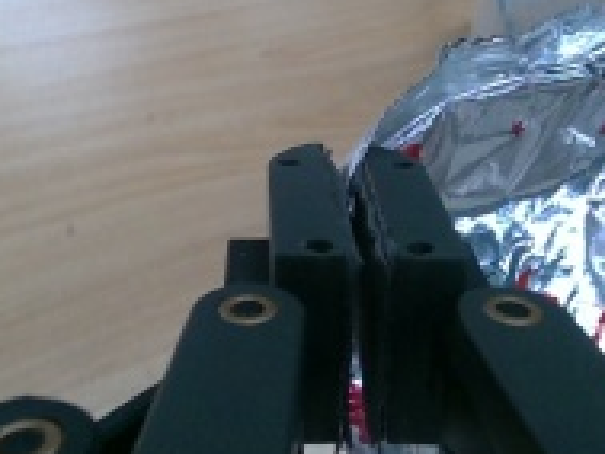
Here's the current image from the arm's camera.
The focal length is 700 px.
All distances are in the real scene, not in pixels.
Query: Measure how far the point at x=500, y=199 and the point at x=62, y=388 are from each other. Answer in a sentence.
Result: In the real scene, the point at x=500, y=199 and the point at x=62, y=388 are separated by 17.8 cm, point to point.
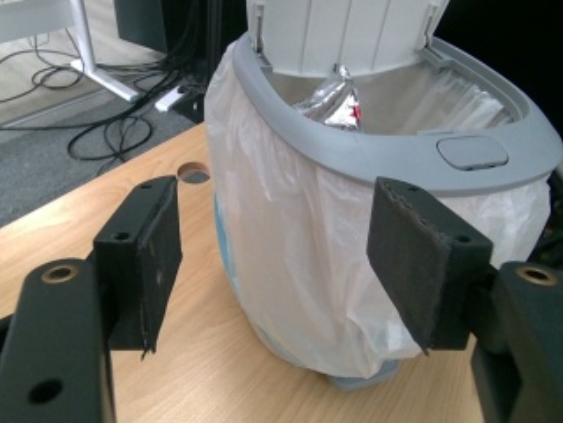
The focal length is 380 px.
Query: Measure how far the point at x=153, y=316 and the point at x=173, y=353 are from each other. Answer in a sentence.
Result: In the real scene, the point at x=153, y=316 and the point at x=173, y=353 are separated by 29.6 cm, point to point.
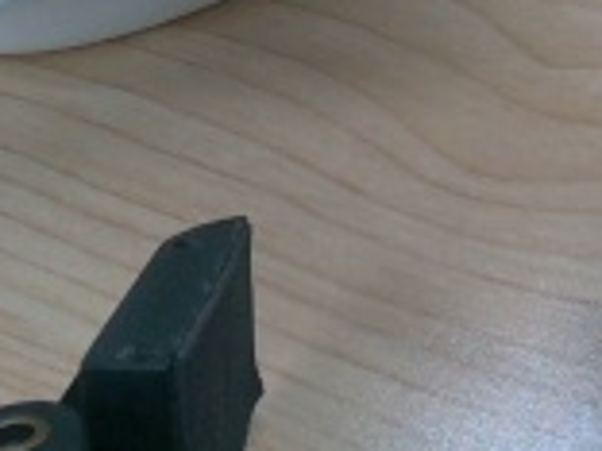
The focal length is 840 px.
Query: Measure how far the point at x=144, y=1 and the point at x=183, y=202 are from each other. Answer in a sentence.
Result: In the real scene, the point at x=144, y=1 and the point at x=183, y=202 are separated by 3.8 cm, point to point.
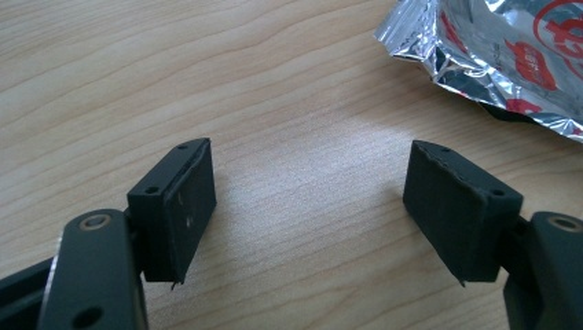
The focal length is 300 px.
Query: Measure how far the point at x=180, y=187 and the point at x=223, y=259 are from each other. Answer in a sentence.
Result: In the real scene, the point at x=180, y=187 and the point at x=223, y=259 are separated by 4.0 cm, point to point.
